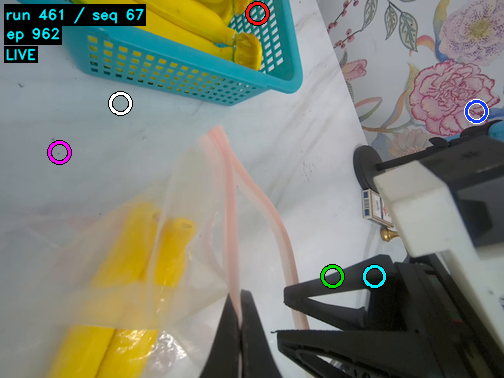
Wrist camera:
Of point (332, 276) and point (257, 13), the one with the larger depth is point (257, 13).
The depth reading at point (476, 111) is 46.7 cm.
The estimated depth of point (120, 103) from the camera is 22.3 cm.
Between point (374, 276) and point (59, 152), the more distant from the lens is point (59, 152).
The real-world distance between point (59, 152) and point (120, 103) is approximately 7.5 cm.
